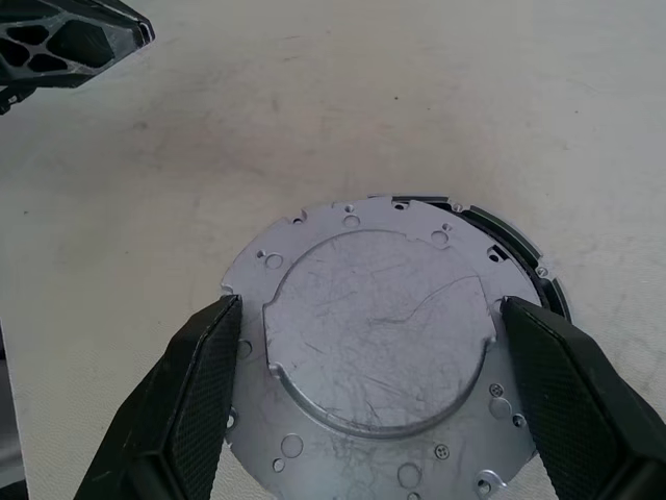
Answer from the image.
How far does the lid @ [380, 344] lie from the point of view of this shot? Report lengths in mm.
95 millimeters
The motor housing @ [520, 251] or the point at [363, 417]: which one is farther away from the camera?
the motor housing @ [520, 251]
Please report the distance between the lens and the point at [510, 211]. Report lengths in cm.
16.8 centimeters
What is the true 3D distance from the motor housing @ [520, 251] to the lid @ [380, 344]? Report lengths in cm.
5.8 centimeters
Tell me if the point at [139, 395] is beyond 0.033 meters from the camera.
yes
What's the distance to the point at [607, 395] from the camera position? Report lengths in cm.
6.6 centimeters
